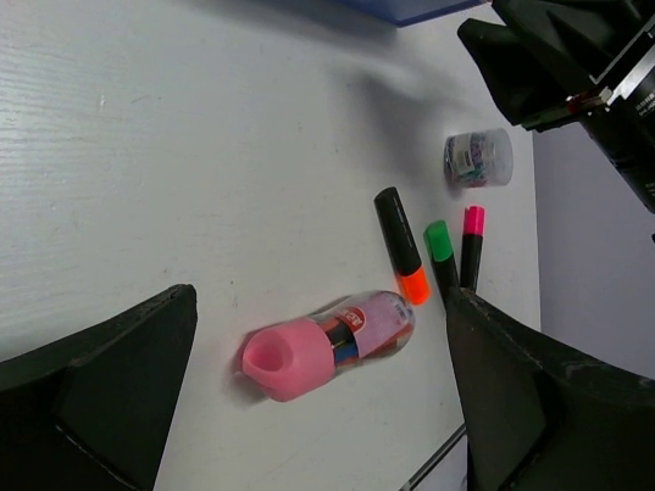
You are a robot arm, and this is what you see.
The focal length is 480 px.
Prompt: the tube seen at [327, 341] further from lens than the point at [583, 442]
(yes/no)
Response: Yes.

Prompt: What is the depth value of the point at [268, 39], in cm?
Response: I'd estimate 30 cm.

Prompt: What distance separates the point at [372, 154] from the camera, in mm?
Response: Looks like 387 mm.

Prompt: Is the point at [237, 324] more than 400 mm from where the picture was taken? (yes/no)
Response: No.

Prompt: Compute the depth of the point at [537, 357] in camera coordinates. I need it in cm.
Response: Somewhere near 9 cm.

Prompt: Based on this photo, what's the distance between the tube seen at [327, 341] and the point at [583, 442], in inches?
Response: approx 9 in

